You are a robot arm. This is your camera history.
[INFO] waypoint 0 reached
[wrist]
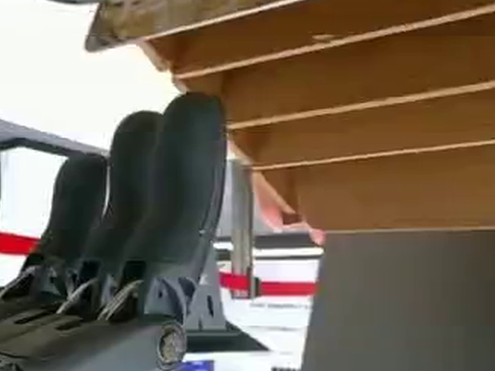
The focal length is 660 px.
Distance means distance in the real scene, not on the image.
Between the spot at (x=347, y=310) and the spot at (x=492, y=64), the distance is 170 millimeters.
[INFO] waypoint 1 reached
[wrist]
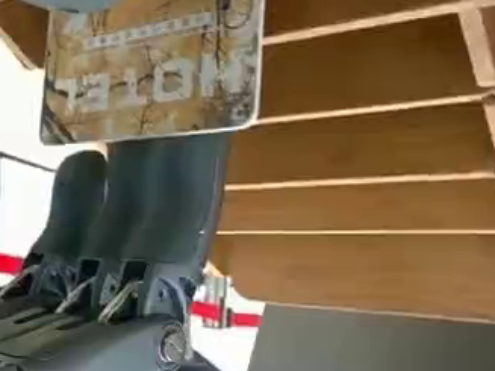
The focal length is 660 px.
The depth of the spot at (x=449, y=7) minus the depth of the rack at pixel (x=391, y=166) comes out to -46 millimeters.
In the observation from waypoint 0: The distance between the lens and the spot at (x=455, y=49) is 185 millimeters.
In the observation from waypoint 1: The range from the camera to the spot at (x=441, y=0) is 125 millimeters.
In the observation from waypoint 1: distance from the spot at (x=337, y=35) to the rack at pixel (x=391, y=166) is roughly 35 millimeters
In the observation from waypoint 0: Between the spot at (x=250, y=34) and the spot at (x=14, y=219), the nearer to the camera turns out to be the spot at (x=250, y=34).
